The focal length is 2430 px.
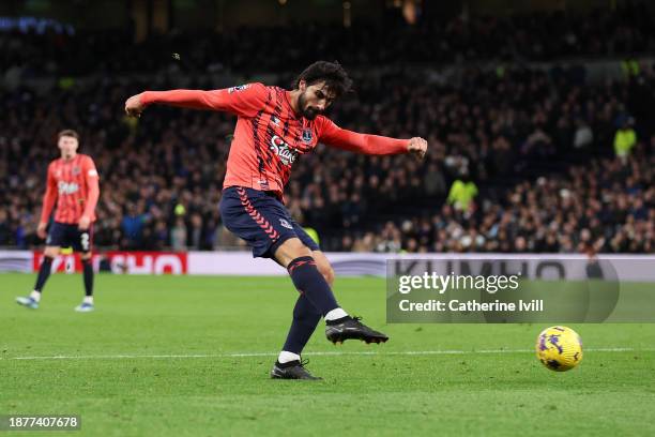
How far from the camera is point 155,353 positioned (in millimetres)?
22719

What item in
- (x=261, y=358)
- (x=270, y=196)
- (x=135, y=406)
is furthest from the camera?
(x=261, y=358)

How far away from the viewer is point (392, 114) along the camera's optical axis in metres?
71.2

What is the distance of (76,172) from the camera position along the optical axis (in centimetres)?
3400

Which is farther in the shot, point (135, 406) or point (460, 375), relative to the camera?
point (460, 375)

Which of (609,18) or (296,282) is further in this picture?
(609,18)

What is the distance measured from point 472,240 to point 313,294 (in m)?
42.4

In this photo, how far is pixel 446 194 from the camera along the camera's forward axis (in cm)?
6669

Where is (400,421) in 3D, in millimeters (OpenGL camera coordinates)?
(420, -1161, -13922)

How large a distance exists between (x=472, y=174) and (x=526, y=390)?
49.7 metres

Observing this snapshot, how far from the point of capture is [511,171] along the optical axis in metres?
67.2

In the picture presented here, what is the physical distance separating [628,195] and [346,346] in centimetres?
3322

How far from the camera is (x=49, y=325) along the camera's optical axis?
98.8 feet

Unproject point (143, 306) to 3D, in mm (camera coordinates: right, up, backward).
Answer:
(-2911, -1400, -38562)

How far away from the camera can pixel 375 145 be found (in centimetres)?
1859

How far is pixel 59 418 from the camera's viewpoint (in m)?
13.8

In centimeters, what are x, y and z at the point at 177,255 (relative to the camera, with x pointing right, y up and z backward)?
(-398, -98, -6444)

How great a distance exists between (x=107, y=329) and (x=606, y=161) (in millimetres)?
33486

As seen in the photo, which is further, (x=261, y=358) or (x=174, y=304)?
(x=174, y=304)

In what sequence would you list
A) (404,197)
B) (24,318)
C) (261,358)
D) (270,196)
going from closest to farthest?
(270,196)
(261,358)
(24,318)
(404,197)

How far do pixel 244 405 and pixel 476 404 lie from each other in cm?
150

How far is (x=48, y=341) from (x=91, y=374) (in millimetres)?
6715

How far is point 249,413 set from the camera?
14.3 meters
